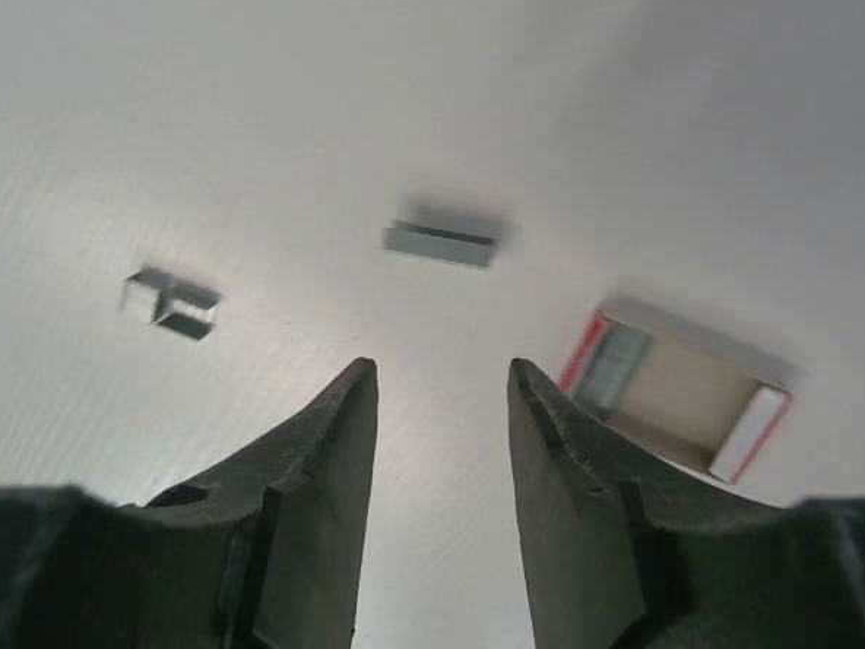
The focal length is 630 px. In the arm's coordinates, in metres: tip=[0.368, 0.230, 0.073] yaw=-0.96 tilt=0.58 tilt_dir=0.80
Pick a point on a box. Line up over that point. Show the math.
Box: at (686, 389)
Going straight down, the gripper lands at: (465, 289)
Error right in the picture ≈ 0.075 m
Error up in the picture ≈ -0.032 m
Picture right, in the arm's axes = (cos(yaw), sin(yaw)) = (cos(-0.96), sin(-0.96)) = (0.574, -0.819)
Picture up, in the arm's axes = (-sin(yaw), cos(yaw)) = (0.819, 0.574)
Move = error right · picture right + error up · picture up = 0.075 · (0.574, -0.819) + (-0.032) · (0.819, 0.574) = (0.017, -0.080) m
Goal = tip + move = (0.368, 0.230) + (0.017, -0.080) = (0.385, 0.150) m
Distance to move = √(0.017² + (-0.080)²) = 0.082 m
Lined up to begin with (within 0.02 m)? 0.082 ≥ 0.02, so no
